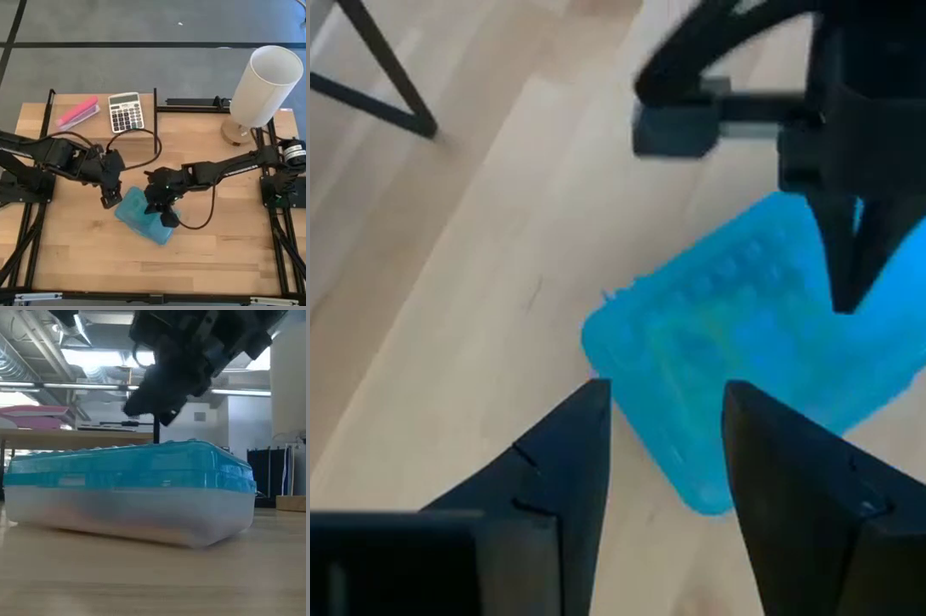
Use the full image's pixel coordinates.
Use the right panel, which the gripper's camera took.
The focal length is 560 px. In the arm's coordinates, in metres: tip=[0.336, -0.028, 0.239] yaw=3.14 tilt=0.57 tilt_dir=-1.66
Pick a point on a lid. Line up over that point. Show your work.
Lid: pixel (793, 329)
Where the gripper would land: (612, 429)
Gap right in the image ~ 0.096 m
Gap up in the image ~ 0.052 m
Image right, in the arm's axes = (cos(yaw), sin(yaw)) = (cos(3.14), sin(3.14)) = (-1.000, 0.002)
Image up, in the arm's axes = (-sin(yaw), cos(yaw)) = (-0.002, -1.000)
Move = gap right * image right + gap up * image up = 0.096 * (-1.000, 0.002) + 0.052 * (-0.002, -1.000) = (-0.096, -0.052) m
Goal = tip + move = (0.336, -0.028) + (-0.096, -0.052) = (0.240, -0.080) m
Distance to move = sqrt((-0.096)**2 + (-0.052)**2) = 0.109 m
Lined up before the move (within 0.02 m)? 0.109 >= 0.02, so no
